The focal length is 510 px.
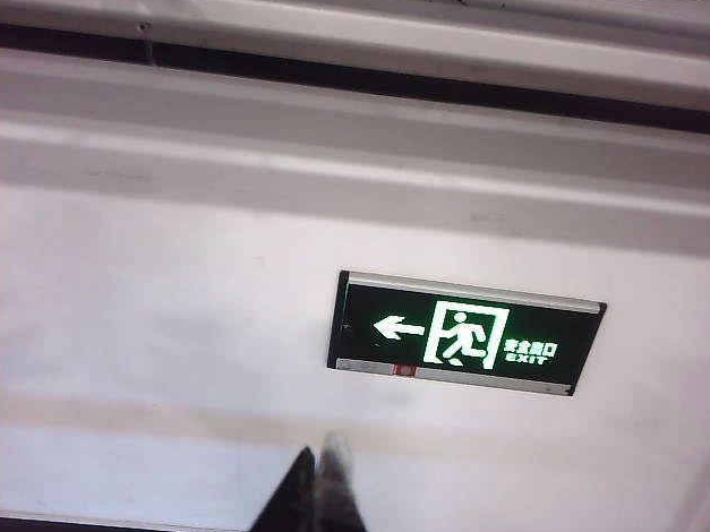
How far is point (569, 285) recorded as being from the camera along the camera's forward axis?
1.210 ft

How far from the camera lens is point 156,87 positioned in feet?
1.02

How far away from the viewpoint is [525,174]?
33.4cm

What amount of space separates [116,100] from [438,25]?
0.20m

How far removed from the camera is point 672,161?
13.00 inches

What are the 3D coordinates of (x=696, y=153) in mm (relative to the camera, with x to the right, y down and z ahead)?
(218, -72, 328)

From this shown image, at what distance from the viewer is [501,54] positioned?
0.23 metres

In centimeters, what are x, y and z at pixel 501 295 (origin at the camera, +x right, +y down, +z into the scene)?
(10.4, 2.1, 36.7)

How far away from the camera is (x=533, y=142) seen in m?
0.33

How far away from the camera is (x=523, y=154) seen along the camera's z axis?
0.33m

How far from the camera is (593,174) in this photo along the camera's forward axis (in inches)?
13.17

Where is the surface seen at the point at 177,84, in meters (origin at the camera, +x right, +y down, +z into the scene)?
(-0.106, -0.108, 0.309)

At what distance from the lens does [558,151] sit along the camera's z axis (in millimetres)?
327

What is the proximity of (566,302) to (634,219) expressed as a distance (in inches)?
2.84

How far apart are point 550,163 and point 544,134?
0.02 metres
